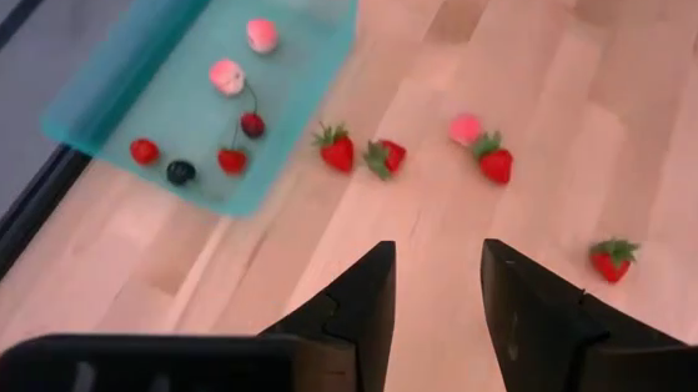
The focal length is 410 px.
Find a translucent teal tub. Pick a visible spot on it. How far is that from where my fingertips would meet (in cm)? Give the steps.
Where the fingertips would meet: at (429, 261), depth ≈ 11.0 cm
Translucent teal tub: at (140, 94), depth ≈ 40.9 cm
Forward = object depth - fingertip depth = 40.9 - 11.0 = 29.9 cm
Right of the fingertips ≈ -26.7 cm
Down from the fingertips ≈ -11.7 cm
Straight-line distance = √(forward² + right² + down²) = √(29.9² + (-26.7)² + (-11.7)²) = 41.8 cm
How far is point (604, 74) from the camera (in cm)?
44.3
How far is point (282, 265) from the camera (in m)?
0.366
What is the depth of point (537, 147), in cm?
41.2
